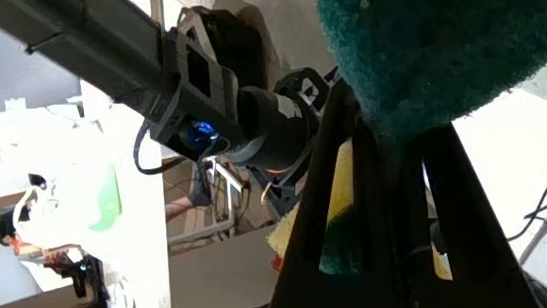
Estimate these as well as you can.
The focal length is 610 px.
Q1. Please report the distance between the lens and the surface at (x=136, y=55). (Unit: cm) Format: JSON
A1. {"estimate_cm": 49.9}

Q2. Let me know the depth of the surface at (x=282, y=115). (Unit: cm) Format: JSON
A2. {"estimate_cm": 66.6}

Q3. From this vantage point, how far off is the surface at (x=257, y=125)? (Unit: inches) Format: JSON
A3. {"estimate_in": 25.3}

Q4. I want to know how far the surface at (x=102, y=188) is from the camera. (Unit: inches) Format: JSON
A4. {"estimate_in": 64.0}

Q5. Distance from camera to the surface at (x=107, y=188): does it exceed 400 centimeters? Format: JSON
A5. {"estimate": false}

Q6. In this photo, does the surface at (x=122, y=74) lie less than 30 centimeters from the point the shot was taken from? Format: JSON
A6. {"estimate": false}

